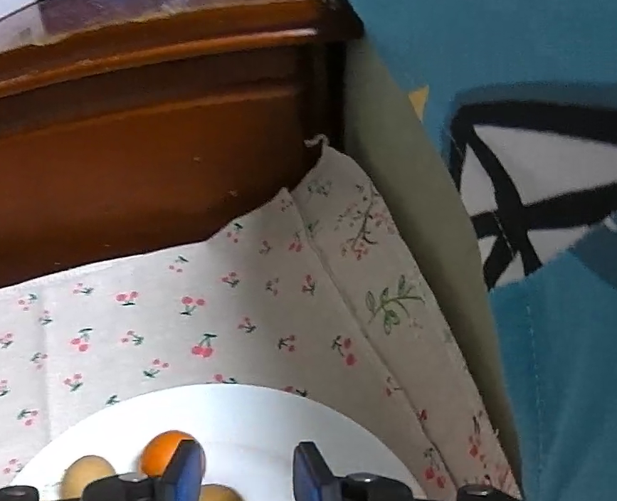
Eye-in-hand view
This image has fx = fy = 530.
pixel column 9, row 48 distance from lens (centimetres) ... 26.1
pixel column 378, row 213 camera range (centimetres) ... 26.5
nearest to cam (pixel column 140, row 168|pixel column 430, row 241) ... pixel column 430, row 241
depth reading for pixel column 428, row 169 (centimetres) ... 21.4
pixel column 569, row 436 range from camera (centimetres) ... 12.0
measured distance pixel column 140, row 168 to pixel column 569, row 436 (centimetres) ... 29.8
